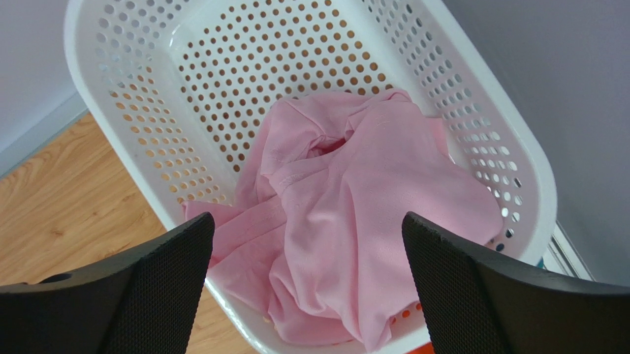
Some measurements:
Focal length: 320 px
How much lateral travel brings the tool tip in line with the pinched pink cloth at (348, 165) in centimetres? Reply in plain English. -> Should be 3 cm to the right.
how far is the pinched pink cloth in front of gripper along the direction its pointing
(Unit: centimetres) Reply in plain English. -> Something like 7 cm.
